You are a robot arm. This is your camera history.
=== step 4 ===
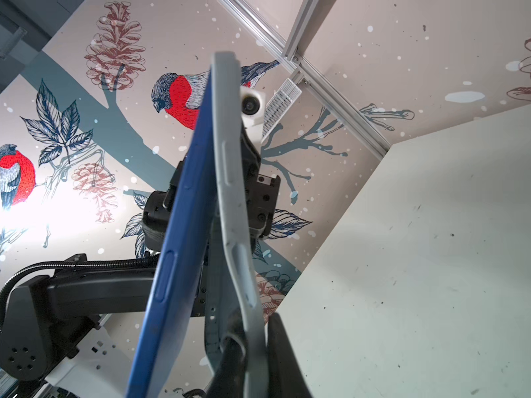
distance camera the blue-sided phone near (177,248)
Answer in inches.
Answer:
3
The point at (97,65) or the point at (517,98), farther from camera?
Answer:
point at (97,65)
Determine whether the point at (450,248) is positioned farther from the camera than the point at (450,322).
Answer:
yes
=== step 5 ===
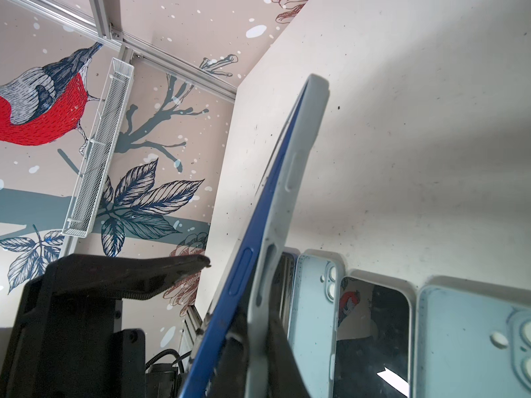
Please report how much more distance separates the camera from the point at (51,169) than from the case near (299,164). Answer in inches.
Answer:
20
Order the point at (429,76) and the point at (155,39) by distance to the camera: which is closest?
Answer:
point at (429,76)
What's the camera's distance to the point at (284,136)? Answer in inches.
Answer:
4
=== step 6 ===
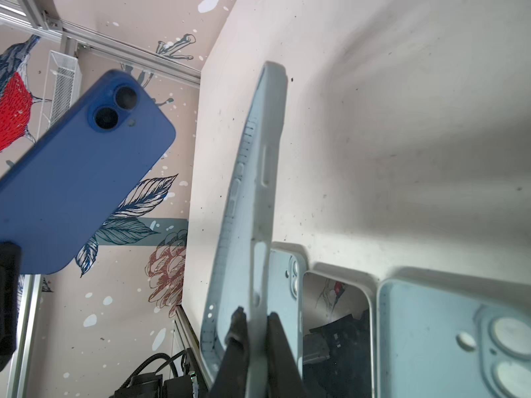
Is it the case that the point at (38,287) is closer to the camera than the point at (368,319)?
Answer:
no
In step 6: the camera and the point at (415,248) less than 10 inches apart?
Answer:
yes
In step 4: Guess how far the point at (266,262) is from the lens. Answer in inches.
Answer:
28
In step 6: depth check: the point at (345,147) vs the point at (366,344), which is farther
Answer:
point at (345,147)
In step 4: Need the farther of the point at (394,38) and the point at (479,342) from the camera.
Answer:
point at (394,38)
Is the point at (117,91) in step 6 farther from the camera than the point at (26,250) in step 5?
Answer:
no
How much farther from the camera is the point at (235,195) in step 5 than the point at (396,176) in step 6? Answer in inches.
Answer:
17
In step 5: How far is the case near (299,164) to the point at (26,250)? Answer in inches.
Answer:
32
